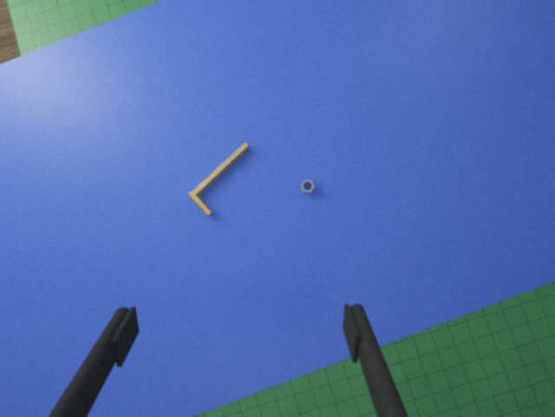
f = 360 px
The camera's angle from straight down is 6 degrees.
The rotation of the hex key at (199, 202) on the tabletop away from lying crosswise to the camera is 43 degrees.
